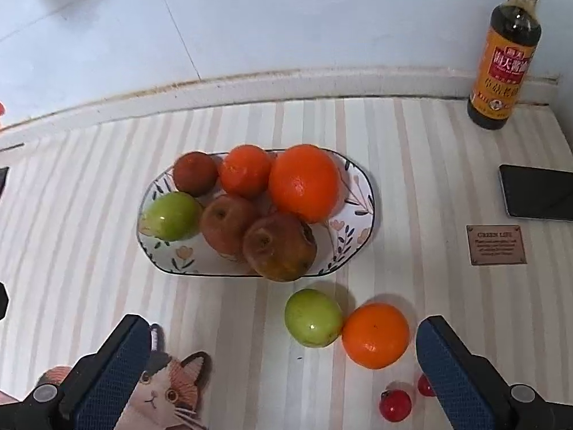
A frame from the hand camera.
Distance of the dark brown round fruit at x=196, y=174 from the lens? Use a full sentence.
The range from the camera to the dark brown round fruit at x=196, y=174 is 39.0 centimetres.
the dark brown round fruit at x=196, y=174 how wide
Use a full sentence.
The dark brown round fruit at x=196, y=174 measures 5.5 centimetres across.
